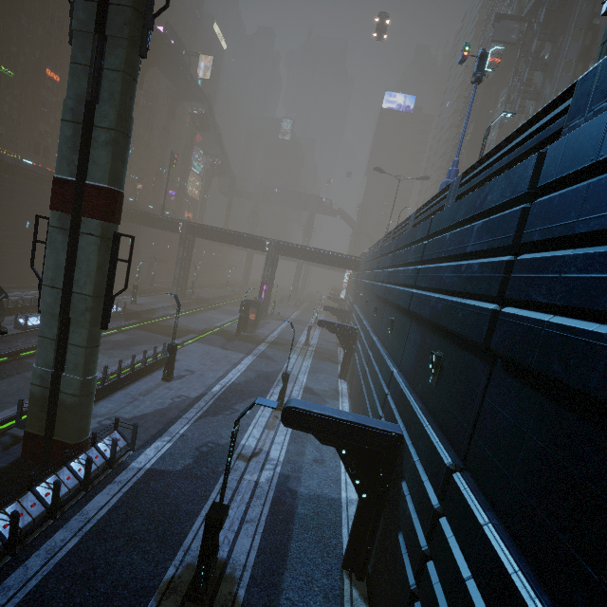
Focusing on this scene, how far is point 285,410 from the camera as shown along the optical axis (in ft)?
29.9

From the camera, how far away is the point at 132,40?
30.8 ft

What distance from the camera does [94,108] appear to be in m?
9.62

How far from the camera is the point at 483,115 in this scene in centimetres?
4712

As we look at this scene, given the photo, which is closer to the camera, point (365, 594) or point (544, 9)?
point (365, 594)

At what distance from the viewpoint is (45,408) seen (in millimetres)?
10805

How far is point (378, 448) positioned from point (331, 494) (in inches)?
216

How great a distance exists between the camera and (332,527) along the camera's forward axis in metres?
11.1

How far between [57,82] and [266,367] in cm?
5357

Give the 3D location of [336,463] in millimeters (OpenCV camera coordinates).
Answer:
(1616, 7894, 14992)

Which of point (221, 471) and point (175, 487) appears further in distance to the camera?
point (221, 471)

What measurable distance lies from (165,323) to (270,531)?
102 ft

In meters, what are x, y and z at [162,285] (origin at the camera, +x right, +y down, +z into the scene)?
(-27.39, -3.60, 59.03)

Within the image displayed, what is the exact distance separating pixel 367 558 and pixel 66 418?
36.3 ft

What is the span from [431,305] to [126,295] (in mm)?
44260

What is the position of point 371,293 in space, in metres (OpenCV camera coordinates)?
(5.60, -0.82, 25.08)

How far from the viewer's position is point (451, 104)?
69812 mm

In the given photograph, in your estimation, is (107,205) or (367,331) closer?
(107,205)

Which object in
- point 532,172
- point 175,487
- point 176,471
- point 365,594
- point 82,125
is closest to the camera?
point 532,172

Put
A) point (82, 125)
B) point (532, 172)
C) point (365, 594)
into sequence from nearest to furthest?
point (532, 172)
point (365, 594)
point (82, 125)

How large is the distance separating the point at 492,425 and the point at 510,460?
690mm

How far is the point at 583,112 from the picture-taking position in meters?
5.02

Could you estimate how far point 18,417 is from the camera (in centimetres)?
1262
